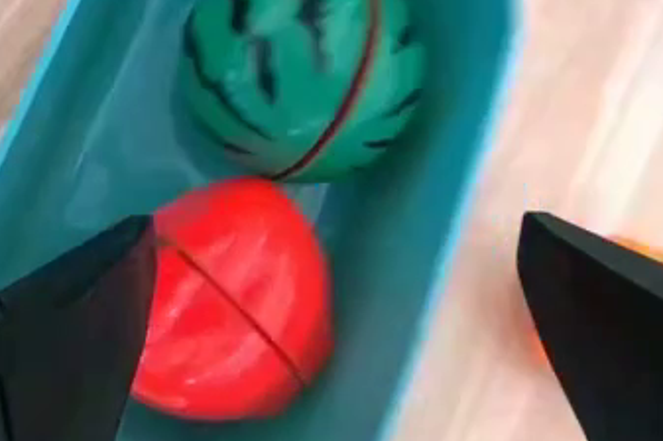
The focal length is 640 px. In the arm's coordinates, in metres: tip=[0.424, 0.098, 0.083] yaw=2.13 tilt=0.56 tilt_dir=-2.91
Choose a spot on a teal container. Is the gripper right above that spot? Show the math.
Teal container: pixel (103, 150)
Going straight down, the gripper lands at: (289, 240)
Error right in the image ≈ -0.044 m
Error up in the image ≈ 0.025 m
Image right, in the arm's axes = (cos(yaw), sin(yaw)) = (cos(2.13), sin(2.13)) = (-0.531, 0.848)
Image up, in the arm's axes = (-sin(yaw), cos(yaw)) = (-0.848, -0.531)
Move = error right × image right + error up × image up = -0.044 × (-0.531, 0.848) + 0.025 × (-0.848, -0.531) = (0.002, -0.051) m
New position = tip + move = (0.424, 0.098) + (0.002, -0.051) = (0.426, 0.047) m
Distance to move = √(0.002² + (-0.051)²) = 0.051 m
Lined up (within 0.02 m)? 0.051 ≥ 0.02, so no
